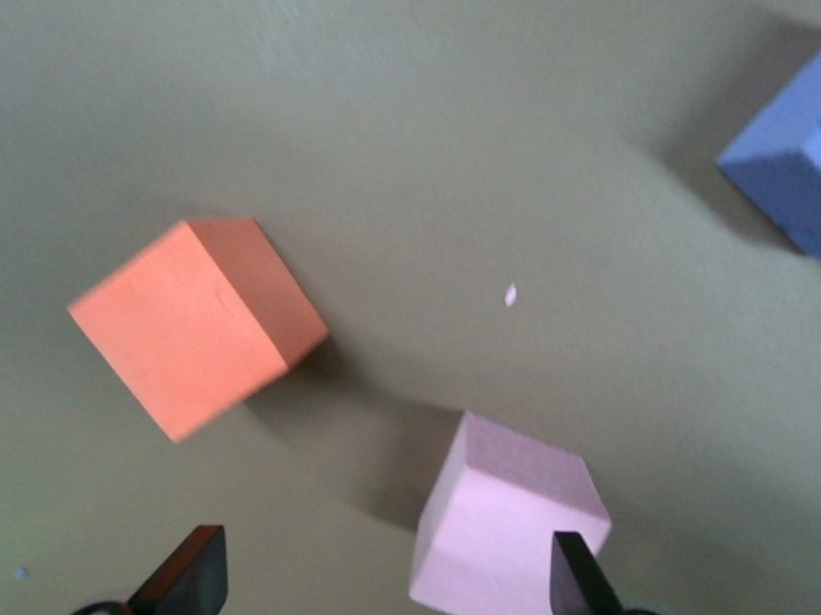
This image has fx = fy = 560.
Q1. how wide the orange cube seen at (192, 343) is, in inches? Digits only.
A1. 3.1

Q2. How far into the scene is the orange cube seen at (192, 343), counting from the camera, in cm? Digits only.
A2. 19.6

